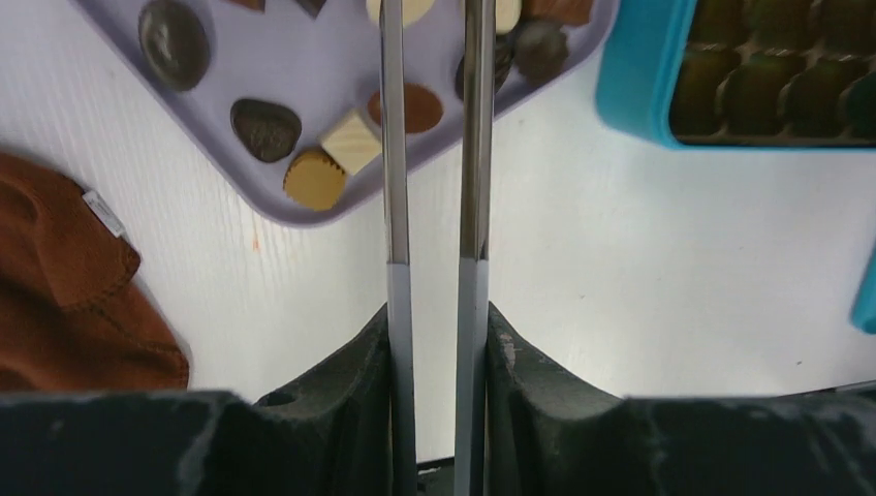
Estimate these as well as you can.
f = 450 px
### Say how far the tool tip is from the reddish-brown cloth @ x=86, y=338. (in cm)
21.5 cm.

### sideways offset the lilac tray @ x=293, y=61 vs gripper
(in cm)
7.0 cm left.

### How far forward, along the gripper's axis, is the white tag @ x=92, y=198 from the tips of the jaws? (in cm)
7.9 cm.

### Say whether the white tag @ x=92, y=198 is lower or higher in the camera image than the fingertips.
Higher.

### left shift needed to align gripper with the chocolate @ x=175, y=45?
Yes.

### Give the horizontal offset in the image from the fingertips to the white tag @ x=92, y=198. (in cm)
17.2 cm left.

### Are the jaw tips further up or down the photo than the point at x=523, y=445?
Up.

